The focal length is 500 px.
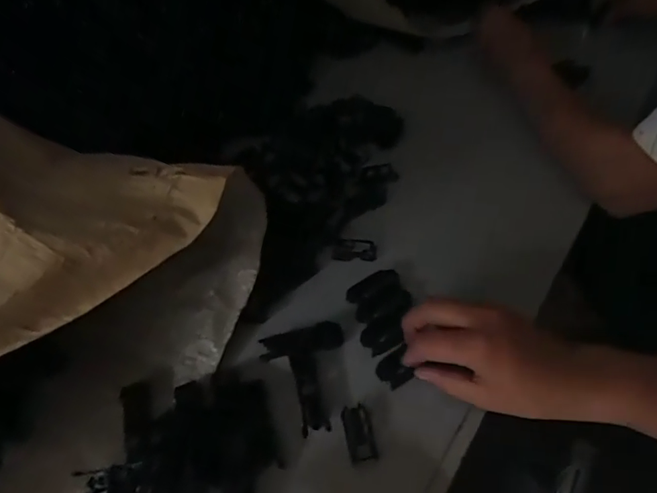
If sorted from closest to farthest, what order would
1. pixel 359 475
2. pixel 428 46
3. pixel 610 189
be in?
1. pixel 359 475
2. pixel 610 189
3. pixel 428 46

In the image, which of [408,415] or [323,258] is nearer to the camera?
[408,415]

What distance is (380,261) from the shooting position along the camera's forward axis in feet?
1.499

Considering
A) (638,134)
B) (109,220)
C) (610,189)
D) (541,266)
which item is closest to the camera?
(109,220)

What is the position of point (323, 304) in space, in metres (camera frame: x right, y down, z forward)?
(-0.003, 0.050, 0.431)

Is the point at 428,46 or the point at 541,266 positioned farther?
the point at 428,46

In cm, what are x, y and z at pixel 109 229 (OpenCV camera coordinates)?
(-12.5, -1.0, 29.3)

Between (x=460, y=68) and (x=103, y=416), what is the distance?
0.699 meters

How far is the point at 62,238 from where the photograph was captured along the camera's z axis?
0.907ft

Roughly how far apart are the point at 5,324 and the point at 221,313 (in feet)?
0.504

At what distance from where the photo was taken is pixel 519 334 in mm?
322

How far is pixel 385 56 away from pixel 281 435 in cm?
61.9

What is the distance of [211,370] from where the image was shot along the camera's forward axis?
39.8 centimetres

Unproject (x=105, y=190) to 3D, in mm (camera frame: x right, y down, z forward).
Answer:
(-140, -35, 324)

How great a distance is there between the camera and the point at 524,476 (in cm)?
42.1

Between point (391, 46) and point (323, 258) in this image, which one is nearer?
point (323, 258)

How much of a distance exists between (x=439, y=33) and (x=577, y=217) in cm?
40.1

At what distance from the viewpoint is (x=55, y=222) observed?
0.291 metres

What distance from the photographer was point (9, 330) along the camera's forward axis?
29.7 cm

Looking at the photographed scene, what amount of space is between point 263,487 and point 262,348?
0.357 ft

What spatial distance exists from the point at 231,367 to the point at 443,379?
16.4 cm

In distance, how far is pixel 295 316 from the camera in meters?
0.428

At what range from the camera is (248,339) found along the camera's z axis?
418 millimetres
